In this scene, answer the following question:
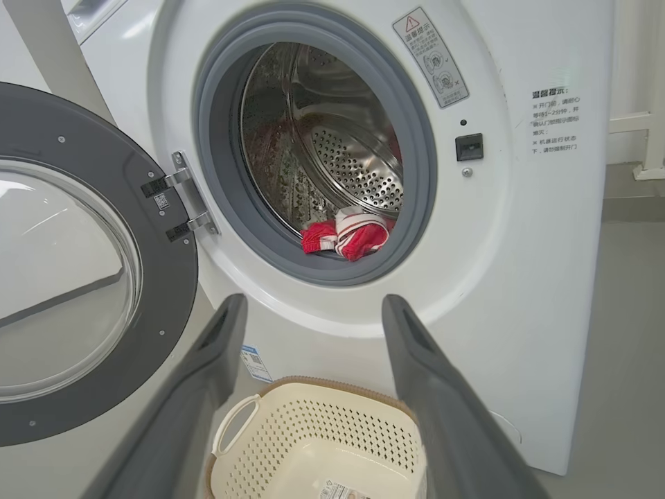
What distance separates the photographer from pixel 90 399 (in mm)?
417

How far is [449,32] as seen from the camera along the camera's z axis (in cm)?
25.2

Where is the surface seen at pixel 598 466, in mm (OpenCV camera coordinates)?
(333, 272, 438)

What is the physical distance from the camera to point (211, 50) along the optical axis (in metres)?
0.35

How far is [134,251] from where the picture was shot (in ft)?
1.40

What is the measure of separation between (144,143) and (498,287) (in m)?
0.47

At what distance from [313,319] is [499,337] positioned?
24.8 cm

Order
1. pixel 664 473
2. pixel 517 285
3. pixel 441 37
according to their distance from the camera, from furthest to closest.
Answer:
pixel 664 473, pixel 517 285, pixel 441 37

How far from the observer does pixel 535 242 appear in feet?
0.94

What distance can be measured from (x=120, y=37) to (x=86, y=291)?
1.032 ft

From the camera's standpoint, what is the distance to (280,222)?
0.53 metres

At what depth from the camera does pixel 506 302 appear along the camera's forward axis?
1.078 ft

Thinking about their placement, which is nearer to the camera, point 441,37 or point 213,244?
point 441,37

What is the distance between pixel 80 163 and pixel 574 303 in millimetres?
528

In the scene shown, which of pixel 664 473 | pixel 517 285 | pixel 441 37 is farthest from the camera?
pixel 664 473

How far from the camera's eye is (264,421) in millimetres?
513

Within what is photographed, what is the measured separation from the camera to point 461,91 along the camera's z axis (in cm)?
27.2

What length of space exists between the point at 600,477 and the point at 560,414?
15.8cm

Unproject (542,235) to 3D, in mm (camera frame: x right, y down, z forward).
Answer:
(166, -11, 282)

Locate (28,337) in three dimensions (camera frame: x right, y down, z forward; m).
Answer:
(-0.359, 0.104, 0.364)

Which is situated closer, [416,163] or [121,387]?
[416,163]

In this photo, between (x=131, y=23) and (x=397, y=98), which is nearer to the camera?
(x=397, y=98)

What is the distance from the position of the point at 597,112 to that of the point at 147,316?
520 millimetres
